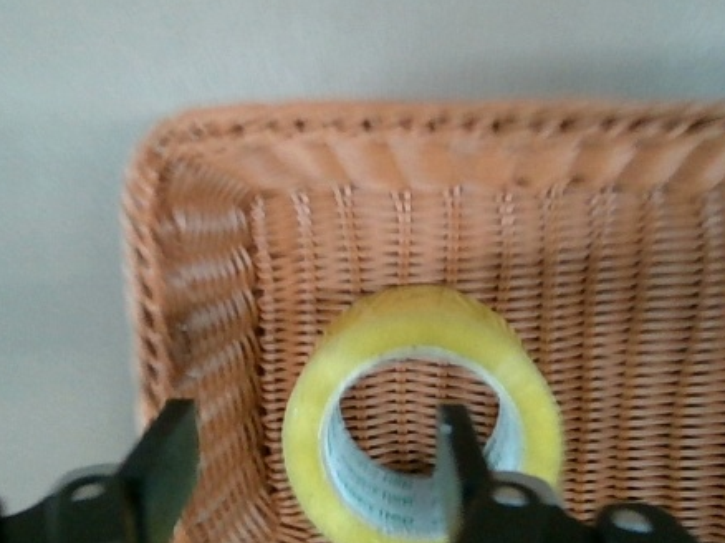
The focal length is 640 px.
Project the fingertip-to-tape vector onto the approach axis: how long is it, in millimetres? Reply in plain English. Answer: Depth-wise, along the approach, the tape lies in front of the fingers by 103 millimetres.
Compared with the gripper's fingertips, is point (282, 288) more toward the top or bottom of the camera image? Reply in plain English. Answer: Point (282, 288) is nearer the top of the camera image than the gripper's fingertips.
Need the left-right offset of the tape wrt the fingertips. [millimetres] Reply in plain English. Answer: The arm's lateral step to align the jaws with the tape is 20 millimetres to the right.
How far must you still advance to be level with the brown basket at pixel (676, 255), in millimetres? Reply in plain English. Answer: The approach-axis offset between the TCP and the brown basket is 124 millimetres.
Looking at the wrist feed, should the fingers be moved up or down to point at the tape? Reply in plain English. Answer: In this camera frame, the fingers aim at the tape once they move down.
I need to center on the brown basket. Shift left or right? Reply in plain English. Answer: The brown basket lies to the gripper's right.
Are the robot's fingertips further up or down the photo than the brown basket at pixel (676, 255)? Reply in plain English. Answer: The robot's fingertips are further down in the photo.
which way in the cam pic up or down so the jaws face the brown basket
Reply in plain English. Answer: Pointing the TCP at the brown basket means moving it in the image up.
